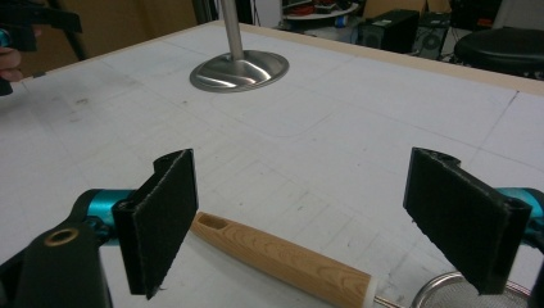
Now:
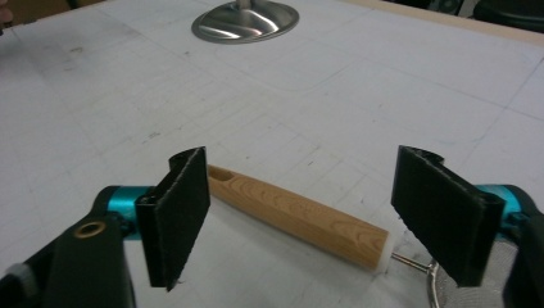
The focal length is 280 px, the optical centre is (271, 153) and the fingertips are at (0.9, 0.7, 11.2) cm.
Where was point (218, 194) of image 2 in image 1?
[213, 242]
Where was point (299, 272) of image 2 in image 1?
out of view
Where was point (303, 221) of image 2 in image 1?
[292, 267]
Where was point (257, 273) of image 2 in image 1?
out of view
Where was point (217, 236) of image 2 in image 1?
[212, 284]
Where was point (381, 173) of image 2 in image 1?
[366, 216]
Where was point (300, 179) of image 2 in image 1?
[290, 224]
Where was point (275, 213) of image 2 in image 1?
[265, 260]
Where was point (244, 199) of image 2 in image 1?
[237, 247]
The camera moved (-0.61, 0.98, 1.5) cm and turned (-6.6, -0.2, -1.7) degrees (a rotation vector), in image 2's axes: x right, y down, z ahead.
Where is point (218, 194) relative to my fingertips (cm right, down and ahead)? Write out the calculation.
Match in image 1: (213, 242)
Lens distortion: small
Corrected for the turn = (213, 242) rotated by (6.6, 0.2, 1.7) degrees = (214, 206)
Disparity in y = 206 - 194 = 12 px
Pixels from centre = 206 - 153 = 53 px
Depth = (focal length * move down - pixels from centre * move ahead) / disparity = (280 * 0.98 - 53 * 1.5) / 12 = (274.4 - 79.5) / 12 = 194.9 / 12 = 16.2 cm
Right of the camera = (x - centre x) * depth / focal length = (218 - 271) * 16.2 / 280 = -3.1 cm
Down from the camera = (y - centre y) * depth / focal length = (194 - 153) * 16.2 / 280 = 2.4 cm
From the fingertips = (right, down, depth) - fingertips = (-3.1, 2.4, 16.2) - (0.9, 0.7, 11.2) = (-4.0, 1.7, 5.0) cm
If I closed now, would that point be between the fingertips? no
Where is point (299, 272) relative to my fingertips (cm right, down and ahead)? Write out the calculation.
Match in image 1: out of view, so can't triangulate
Estimated depth ≈ 13.6 cm
Right of the camera = (x - centre x) * depth / focal length = (299 - 271) * 13.6 / 280 = 1.4 cm
Down from the camera = (y - centre y) * depth / focal length = (272 - 153) * 13.6 / 280 = 5.8 cm
From the fingertips = (right, down, depth) - fingertips = (1.4, 5.8, 13.6) - (0.9, 0.7, 11.2) = (0.5, 5.1, 2.4) cm
If I closed now, would that point be between the fingertips? no
